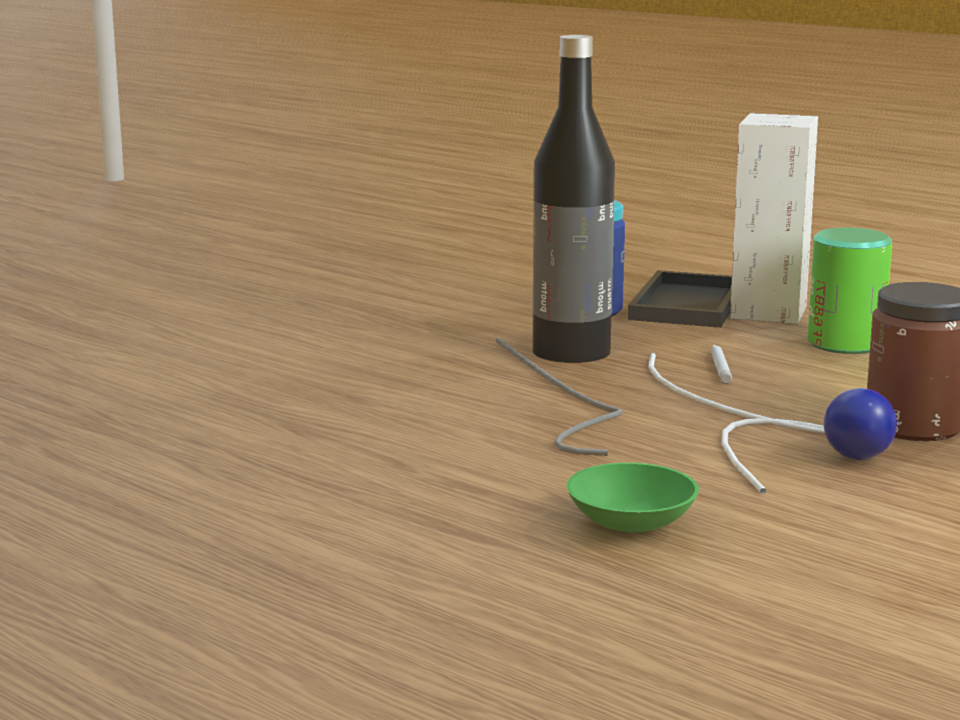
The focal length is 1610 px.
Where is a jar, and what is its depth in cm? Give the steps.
Pixel: (918, 358)
Opposite edges: (913, 282), (913, 440)
Span in pixels = 440 - 282 = 158 px
Actual span ~ 13.1 cm
Distance = focal length * actual span / span in pixels = 1610 * 13.1 / 158 = 133.5 cm
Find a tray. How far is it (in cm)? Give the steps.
Pixel: (683, 299)
Opposite edges: (637, 295), (730, 301)
Span in pixels = sqrt((730 - 637)**2 + (301 - 295)**2) = 93 px
Actual span ~ 9.8 cm
Distance = focal length * actual span / span in pixels = 1610 * 9.8 / 93 = 169.7 cm
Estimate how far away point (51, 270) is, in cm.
186.7
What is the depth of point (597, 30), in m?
4.383
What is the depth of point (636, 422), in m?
1.364
